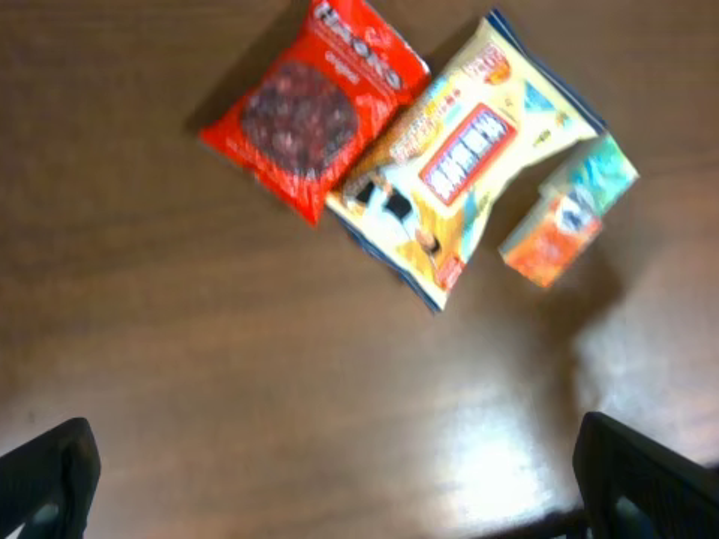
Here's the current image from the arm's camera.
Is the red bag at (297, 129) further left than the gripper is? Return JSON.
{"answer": true}
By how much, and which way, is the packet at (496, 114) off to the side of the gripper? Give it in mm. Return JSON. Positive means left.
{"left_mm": -127}
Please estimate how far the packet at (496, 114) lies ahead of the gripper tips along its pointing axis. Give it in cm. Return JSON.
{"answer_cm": 33.9}
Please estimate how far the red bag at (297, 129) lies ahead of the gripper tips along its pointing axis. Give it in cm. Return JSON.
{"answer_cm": 31.4}
